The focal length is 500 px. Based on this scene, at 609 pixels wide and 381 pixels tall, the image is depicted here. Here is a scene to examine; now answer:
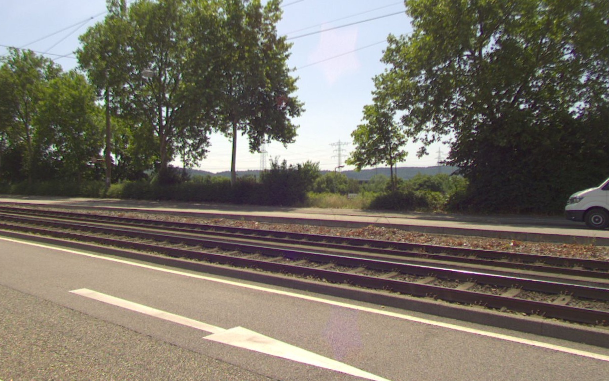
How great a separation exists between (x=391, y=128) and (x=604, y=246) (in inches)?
776

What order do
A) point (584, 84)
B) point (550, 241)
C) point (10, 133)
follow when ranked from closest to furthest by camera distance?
point (550, 241)
point (584, 84)
point (10, 133)

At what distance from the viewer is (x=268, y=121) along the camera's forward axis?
34.7m

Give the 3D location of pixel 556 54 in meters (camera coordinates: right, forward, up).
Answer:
(12.00, 24.05, 6.31)

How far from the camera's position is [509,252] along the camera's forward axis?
35.3ft

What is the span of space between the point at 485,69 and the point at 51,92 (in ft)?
137

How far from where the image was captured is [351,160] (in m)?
29.4

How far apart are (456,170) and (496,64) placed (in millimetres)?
6641

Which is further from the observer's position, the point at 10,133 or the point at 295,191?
the point at 10,133

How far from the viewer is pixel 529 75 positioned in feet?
87.2

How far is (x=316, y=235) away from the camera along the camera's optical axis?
14920 millimetres

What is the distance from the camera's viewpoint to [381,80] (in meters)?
29.7

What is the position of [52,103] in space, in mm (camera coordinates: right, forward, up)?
(-25883, 49450, 8574)

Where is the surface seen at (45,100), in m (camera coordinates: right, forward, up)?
(-27.59, 51.41, 9.30)

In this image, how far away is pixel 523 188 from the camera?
2478cm

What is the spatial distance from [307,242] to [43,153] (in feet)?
179

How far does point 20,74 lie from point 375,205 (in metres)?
46.5

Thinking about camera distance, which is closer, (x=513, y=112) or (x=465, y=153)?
(x=513, y=112)

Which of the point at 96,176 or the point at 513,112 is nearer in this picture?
the point at 513,112

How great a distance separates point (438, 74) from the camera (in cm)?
2354

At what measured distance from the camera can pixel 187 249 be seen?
464 inches

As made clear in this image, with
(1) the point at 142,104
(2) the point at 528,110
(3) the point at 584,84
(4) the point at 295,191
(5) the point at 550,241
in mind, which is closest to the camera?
(5) the point at 550,241

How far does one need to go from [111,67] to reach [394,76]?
71.6 feet
